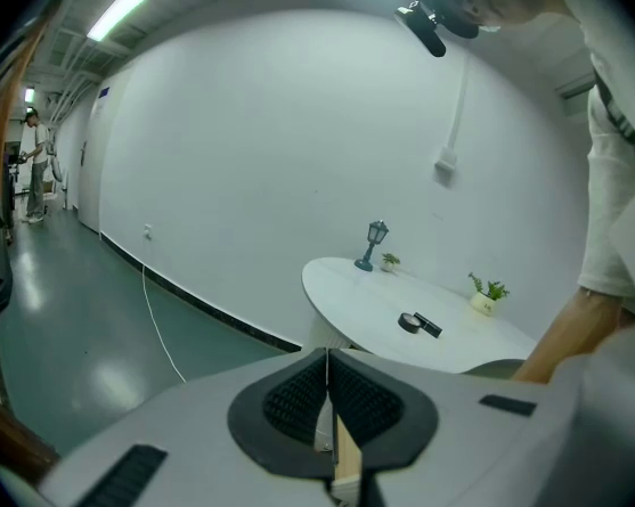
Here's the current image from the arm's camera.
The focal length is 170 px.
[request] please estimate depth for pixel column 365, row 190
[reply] About 75.9 centimeters from the camera.
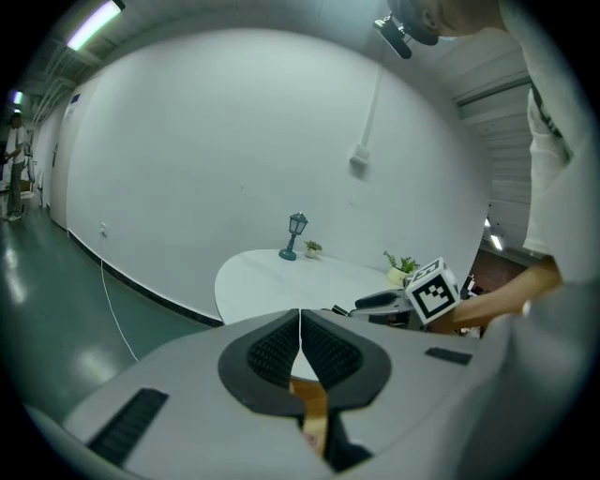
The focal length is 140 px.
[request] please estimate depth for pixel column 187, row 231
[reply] About 68.5 centimeters from the camera.
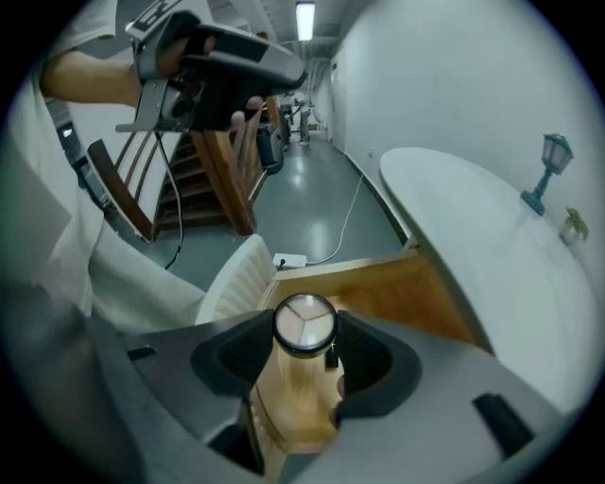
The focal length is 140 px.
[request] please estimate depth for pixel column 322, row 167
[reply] About 211.4 centimeters from the camera.
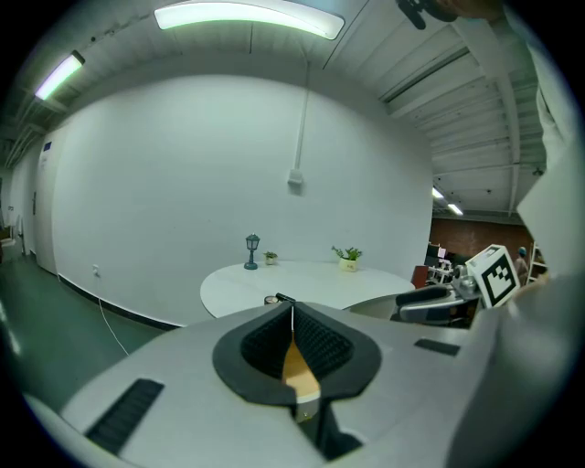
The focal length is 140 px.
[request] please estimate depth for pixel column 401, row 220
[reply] About 122.9 centimeters from the camera.
